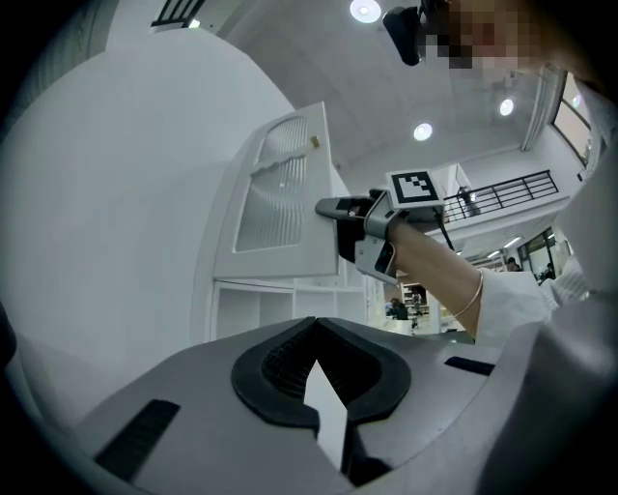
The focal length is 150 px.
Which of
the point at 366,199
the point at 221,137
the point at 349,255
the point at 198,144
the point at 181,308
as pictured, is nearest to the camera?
the point at 366,199

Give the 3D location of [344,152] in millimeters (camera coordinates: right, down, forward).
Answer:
(973, -2833, 3864)

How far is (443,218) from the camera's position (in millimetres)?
154

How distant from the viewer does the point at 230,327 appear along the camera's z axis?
1.616 ft

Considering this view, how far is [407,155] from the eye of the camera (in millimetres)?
3398

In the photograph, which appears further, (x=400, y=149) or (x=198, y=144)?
(x=400, y=149)

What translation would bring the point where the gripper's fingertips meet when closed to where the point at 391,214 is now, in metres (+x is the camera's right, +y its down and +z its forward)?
(0.086, -0.092, 0.048)

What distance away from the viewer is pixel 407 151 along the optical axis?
10.910ft

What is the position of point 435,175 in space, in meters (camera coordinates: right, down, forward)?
(3.738, -2.157, 3.345)

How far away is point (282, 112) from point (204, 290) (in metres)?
1.631

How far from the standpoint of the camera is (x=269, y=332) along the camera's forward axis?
0.085 m

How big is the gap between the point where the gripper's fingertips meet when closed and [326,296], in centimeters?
99.0

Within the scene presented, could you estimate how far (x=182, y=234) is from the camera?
444 millimetres

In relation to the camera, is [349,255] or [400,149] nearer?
[349,255]

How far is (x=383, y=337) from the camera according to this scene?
73 mm

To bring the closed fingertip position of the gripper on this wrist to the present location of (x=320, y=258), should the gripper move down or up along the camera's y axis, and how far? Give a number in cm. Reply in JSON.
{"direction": "up", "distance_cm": 3.6}

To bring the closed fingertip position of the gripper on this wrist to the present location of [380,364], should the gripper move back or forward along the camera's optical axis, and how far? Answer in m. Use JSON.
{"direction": "back", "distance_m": 0.061}

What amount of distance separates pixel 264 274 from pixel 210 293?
18.4 cm

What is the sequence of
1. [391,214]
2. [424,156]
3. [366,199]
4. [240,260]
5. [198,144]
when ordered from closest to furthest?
1. [391,214]
2. [366,199]
3. [240,260]
4. [198,144]
5. [424,156]

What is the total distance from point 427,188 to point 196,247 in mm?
685

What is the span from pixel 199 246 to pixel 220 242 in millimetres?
250

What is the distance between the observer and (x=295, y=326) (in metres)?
0.094

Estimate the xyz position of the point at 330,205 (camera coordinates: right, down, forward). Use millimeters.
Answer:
(30, -65, 222)

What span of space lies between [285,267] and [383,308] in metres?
2.382

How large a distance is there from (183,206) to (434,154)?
5.325 m

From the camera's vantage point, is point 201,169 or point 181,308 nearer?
point 181,308

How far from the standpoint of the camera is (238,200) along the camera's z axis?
1.225 ft
